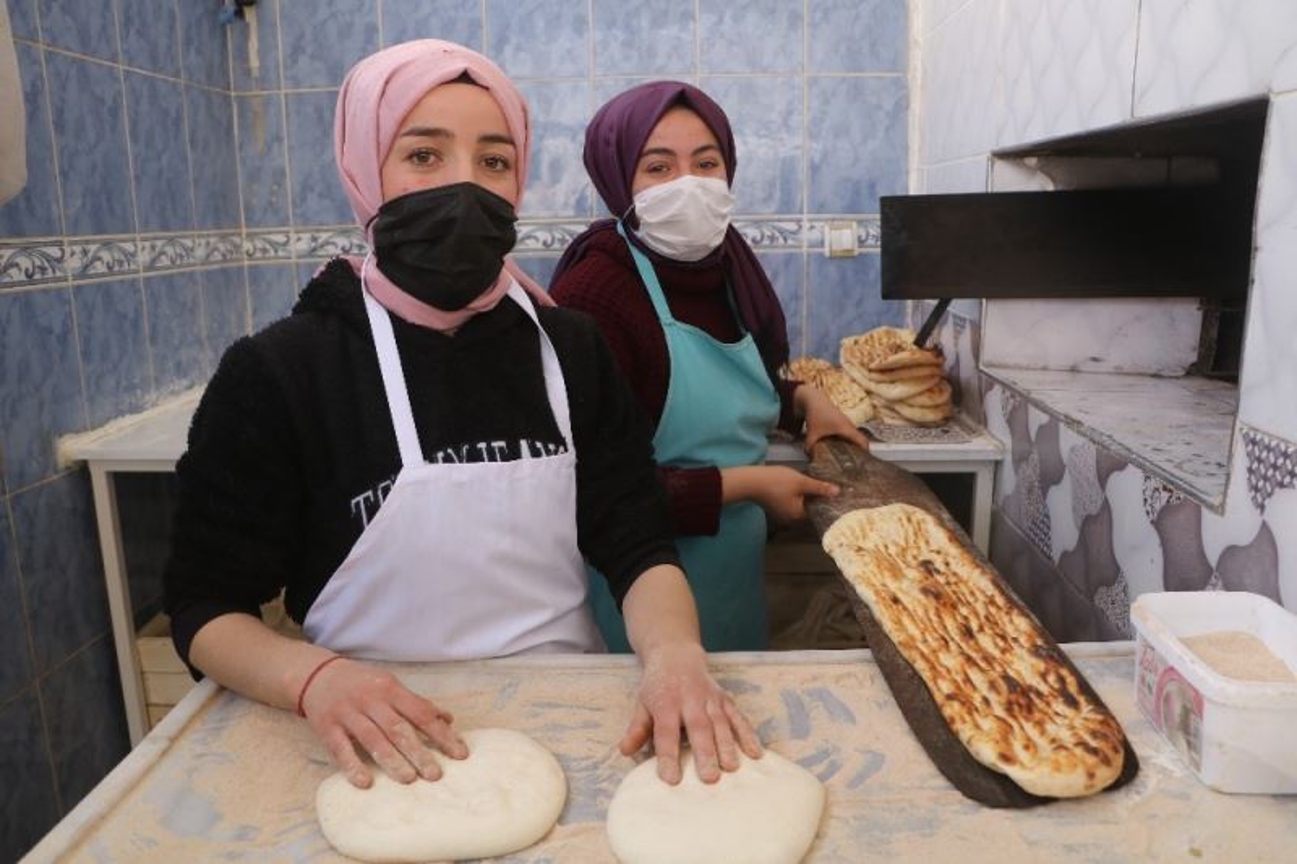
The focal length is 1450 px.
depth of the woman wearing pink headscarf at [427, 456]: 1.36m
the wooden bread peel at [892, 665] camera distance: 1.29m
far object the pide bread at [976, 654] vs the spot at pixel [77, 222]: the spot at pixel [77, 222]
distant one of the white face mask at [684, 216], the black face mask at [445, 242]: the white face mask
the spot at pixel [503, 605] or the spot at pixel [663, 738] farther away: the spot at pixel [503, 605]
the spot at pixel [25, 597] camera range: 1.96m
